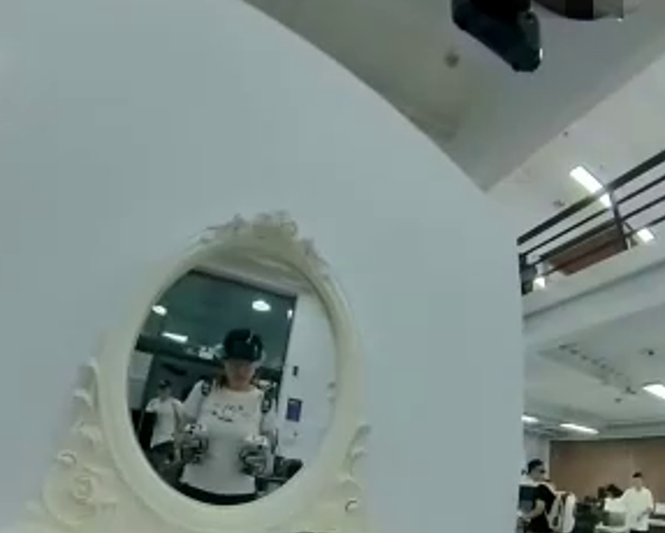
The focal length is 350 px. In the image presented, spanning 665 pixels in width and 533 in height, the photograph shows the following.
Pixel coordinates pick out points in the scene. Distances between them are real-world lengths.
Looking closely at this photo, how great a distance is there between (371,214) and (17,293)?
0.903 metres

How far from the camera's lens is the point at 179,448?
1.900ft

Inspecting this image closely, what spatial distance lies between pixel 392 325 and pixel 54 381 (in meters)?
0.783

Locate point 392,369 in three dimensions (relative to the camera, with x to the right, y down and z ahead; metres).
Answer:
(0.151, 0.250, 0.831)

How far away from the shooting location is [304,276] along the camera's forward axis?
2.747 ft

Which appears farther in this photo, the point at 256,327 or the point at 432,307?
the point at 432,307

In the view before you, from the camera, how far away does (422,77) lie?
16.450ft

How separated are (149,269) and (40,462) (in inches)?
17.65

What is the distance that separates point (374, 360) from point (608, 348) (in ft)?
12.920

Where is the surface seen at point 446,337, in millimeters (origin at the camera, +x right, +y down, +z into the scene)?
(324, 190, 959)

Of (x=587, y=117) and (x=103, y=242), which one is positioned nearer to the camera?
(x=103, y=242)

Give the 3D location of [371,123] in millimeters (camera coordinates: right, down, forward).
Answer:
(136, -498, 1240)

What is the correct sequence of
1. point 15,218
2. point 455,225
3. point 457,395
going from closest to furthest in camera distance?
point 15,218, point 457,395, point 455,225

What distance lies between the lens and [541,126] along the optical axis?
4.658 m

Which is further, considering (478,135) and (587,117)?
(478,135)

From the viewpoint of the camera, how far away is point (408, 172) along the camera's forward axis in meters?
1.201

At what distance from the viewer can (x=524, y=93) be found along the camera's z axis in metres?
4.712

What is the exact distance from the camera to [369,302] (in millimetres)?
889

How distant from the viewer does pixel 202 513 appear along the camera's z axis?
0.519 metres

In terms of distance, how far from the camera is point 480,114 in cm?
540.5

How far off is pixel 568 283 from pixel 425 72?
11.612 ft

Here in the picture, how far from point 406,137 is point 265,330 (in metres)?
0.912

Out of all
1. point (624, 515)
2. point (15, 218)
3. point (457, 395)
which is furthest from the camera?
point (624, 515)
